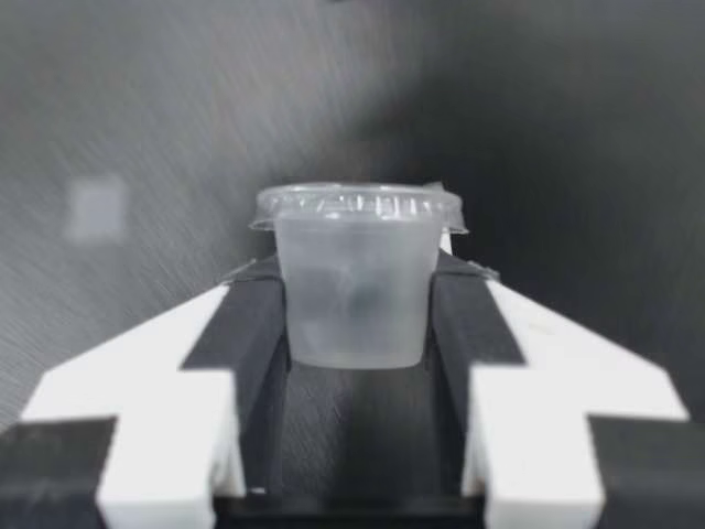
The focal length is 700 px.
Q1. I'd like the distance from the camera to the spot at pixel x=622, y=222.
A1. 190 millimeters

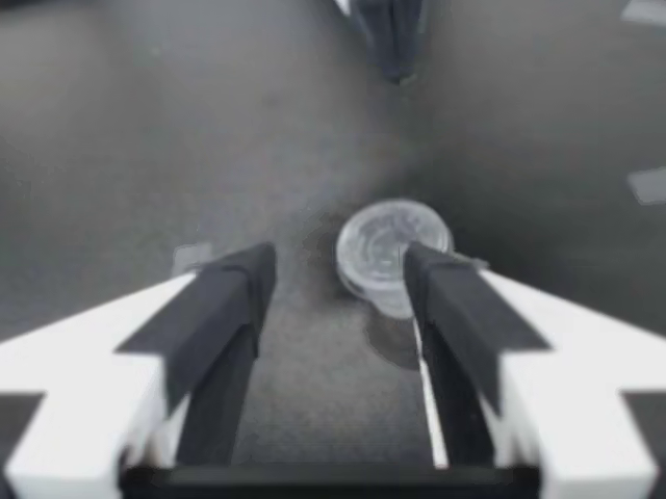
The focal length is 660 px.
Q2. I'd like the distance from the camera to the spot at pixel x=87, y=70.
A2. 459 millimeters

